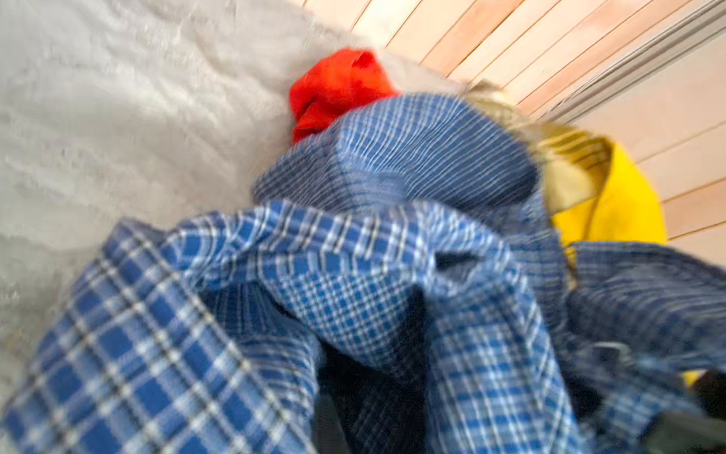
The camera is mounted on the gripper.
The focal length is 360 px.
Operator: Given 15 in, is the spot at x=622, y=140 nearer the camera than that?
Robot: No.
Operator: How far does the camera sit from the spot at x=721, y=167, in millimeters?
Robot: 624 mm.
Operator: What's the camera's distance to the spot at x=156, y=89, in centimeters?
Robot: 25.6 cm.
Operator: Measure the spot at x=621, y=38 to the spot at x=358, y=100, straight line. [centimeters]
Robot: 55.7 cm.
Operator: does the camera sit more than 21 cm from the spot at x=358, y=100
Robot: Yes.
